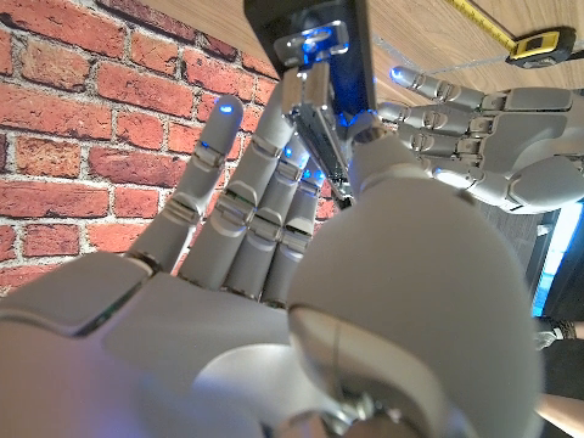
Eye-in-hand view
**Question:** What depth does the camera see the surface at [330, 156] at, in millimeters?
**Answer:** approximately 116 mm

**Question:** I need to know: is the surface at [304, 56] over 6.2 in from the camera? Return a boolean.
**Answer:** false

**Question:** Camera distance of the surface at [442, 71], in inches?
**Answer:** approximately 24.8 in

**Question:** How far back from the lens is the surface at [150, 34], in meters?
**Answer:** approximately 0.492 m

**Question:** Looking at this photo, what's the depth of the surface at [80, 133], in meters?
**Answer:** approximately 0.441 m

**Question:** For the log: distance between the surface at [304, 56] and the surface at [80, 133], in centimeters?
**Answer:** approximately 52.2 cm

